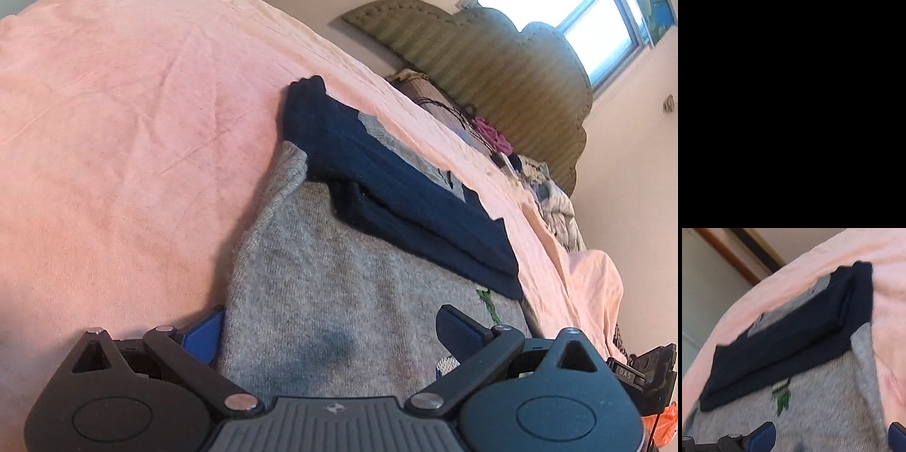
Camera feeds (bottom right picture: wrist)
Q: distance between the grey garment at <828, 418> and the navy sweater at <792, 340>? 13.8 cm or so.
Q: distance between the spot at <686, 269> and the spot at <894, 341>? 146.4 cm or so.
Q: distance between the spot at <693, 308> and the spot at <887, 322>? 126.4 cm or so.
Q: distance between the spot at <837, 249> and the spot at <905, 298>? 33.1 cm or so.
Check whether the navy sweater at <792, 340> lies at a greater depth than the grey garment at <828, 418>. Yes
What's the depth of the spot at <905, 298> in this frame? Depth: 21.5 cm.
